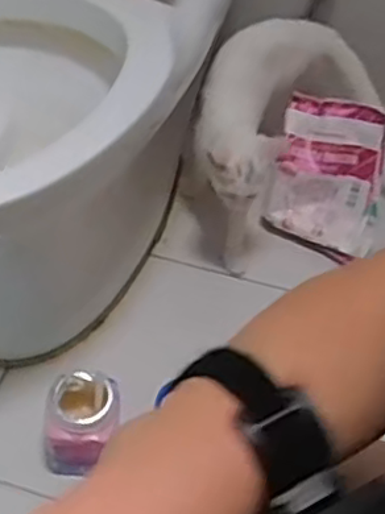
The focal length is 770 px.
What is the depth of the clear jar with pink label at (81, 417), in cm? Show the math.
Endpoints: (81, 370), (81, 476)
Physical span ≈ 12.6 cm
Apparent span = 476 − 370 = 106 px
Depth = focal length × physical span ÷ apparent span = 770 × 12.6 ÷ 106 = 91.5 cm
